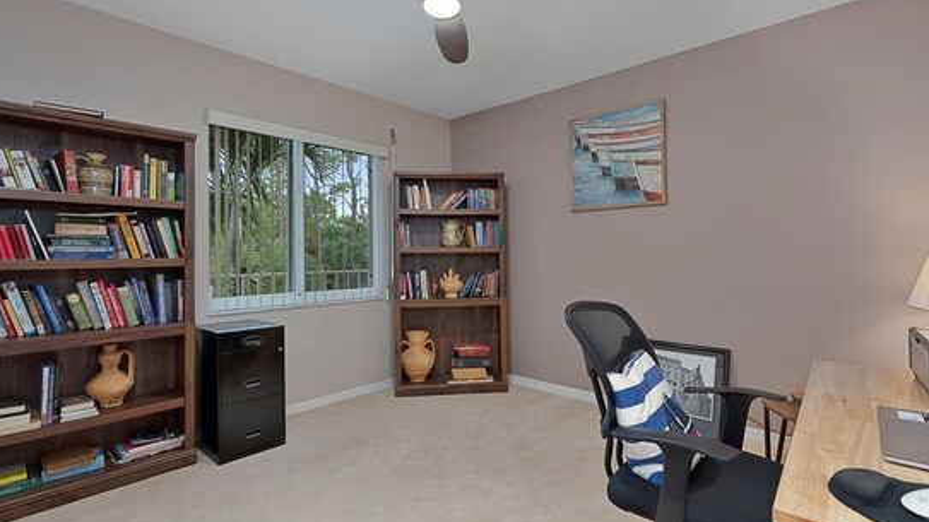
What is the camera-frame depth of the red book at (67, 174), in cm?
229.7
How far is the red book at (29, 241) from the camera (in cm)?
219.9
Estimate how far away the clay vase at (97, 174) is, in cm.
238.3
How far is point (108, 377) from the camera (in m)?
2.43
